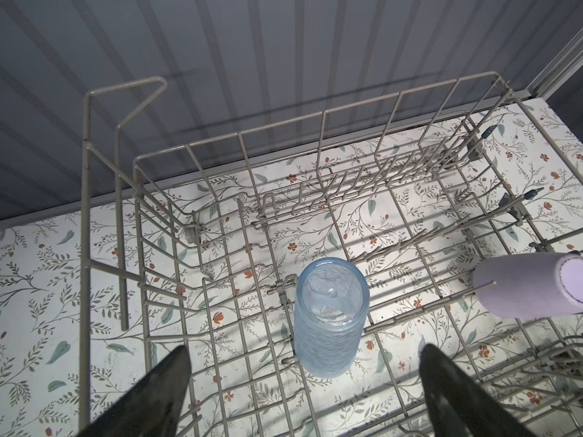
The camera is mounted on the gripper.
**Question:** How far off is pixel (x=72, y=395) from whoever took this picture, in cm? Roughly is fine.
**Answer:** 34cm

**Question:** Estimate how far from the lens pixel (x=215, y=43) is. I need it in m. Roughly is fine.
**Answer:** 0.31m

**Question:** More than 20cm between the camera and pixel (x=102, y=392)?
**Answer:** yep

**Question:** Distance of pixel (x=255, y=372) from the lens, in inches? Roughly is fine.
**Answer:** 14in

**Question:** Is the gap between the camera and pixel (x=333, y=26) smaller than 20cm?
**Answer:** nope

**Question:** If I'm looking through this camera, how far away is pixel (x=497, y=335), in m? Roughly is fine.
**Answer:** 0.35m

